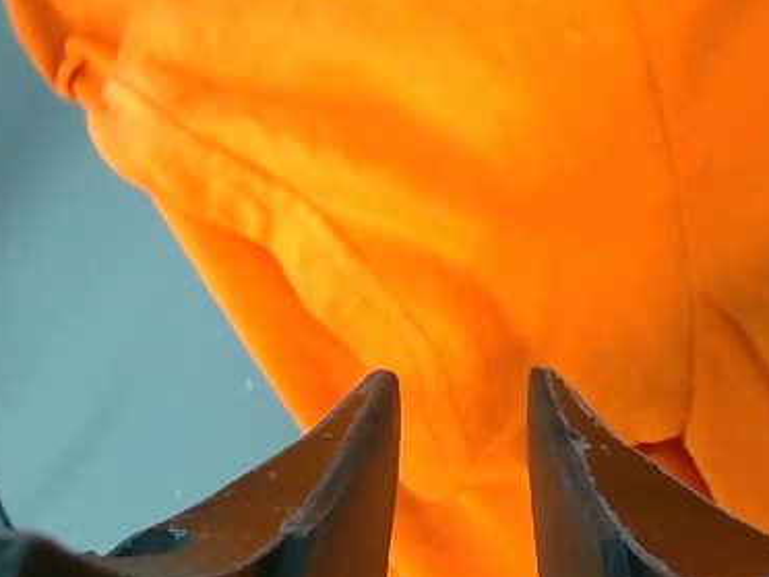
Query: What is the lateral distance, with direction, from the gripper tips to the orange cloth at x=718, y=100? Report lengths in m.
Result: I'd say 0.050 metres right.
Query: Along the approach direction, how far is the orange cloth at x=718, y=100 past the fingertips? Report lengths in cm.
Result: About 4.7 centimetres along the axis.
